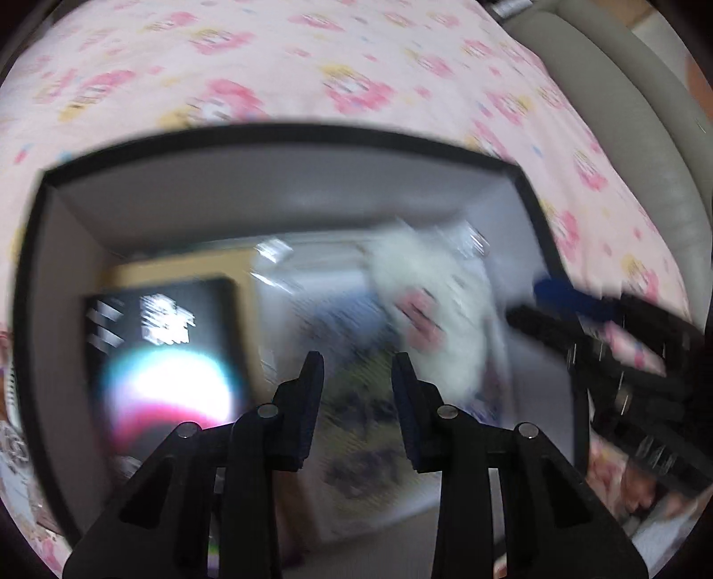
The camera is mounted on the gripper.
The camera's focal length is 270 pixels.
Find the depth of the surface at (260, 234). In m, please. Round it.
approximately 0.17 m
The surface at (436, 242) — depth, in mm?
approximately 206 mm
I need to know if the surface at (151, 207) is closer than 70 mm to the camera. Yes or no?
no
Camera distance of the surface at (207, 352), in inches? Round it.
approximately 5 in
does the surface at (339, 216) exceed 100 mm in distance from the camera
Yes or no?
yes
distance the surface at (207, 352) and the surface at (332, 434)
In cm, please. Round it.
approximately 8 cm
